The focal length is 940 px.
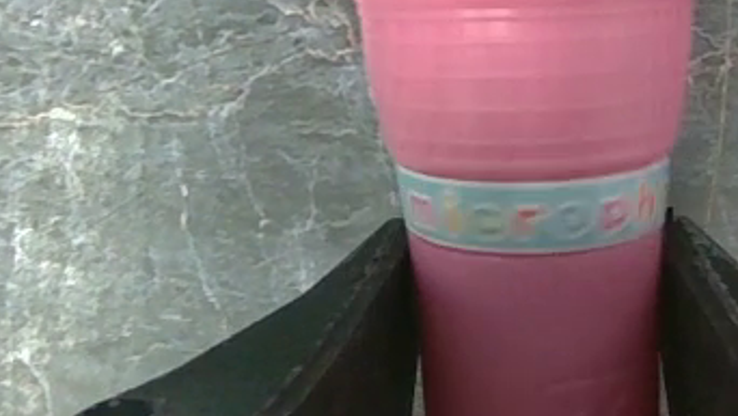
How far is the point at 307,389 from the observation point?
85 mm

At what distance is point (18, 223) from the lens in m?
0.16

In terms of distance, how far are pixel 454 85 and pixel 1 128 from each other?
0.267 ft

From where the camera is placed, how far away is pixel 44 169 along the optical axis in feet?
0.52

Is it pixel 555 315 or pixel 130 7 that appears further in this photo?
pixel 130 7

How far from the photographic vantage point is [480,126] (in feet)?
0.36

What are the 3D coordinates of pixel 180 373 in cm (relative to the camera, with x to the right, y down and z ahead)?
(-1.7, 1.5, 9.2)

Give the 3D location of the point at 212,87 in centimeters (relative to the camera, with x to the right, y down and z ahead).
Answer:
(-2.4, -1.9, 15.4)

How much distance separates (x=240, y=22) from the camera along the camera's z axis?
152 millimetres

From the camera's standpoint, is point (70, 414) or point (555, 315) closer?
point (555, 315)

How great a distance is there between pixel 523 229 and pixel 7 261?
0.09 meters

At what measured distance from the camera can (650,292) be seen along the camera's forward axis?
12.4 cm

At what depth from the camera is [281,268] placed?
0.520 ft

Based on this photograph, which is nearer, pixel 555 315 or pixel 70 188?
pixel 555 315

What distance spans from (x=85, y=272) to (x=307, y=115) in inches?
1.70

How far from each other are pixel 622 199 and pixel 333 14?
0.197ft

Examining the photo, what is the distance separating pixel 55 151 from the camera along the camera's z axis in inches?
6.19

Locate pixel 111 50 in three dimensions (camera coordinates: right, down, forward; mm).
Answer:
(-39, -25, 154)

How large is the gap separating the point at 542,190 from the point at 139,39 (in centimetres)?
7.4

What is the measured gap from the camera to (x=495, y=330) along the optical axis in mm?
120

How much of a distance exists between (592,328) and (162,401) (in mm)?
57
